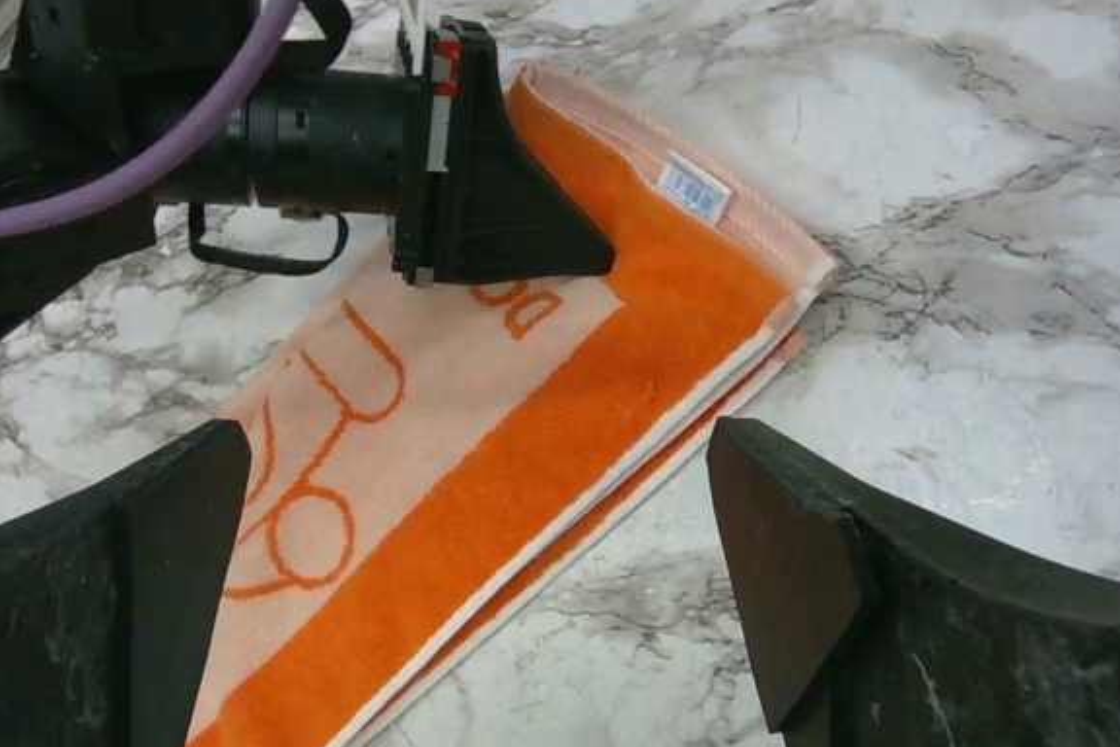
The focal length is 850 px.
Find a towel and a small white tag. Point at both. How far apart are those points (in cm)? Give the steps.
Towel: pixel (467, 419), depth ≈ 37.7 cm
Small white tag: pixel (697, 191), depth ≈ 36.1 cm
Offset in the image plane ≈ 14.0 cm
Depth offset = 37.7 - 36.1 = 1.6 cm
Straight-line distance = √(offset in the image plane² + depth offset²) = √(14.0² + 1.6²) = 14.1 cm
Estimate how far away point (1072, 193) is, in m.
0.330
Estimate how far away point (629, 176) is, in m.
0.373
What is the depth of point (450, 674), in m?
0.374
